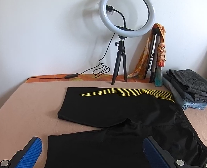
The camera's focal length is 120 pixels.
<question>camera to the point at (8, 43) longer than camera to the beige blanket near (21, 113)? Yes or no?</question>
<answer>Yes.</answer>
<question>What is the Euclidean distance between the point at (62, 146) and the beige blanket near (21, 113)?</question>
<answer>205mm.</answer>
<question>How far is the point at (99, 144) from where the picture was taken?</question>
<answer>248mm.</answer>
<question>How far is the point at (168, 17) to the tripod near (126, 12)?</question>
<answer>247mm.</answer>
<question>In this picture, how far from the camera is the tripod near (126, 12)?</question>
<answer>504mm.</answer>
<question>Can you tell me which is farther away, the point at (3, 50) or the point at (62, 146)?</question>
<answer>The point at (3, 50).</answer>
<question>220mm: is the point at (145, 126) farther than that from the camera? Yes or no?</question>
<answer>Yes.</answer>
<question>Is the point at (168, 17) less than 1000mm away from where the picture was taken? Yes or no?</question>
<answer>Yes.</answer>
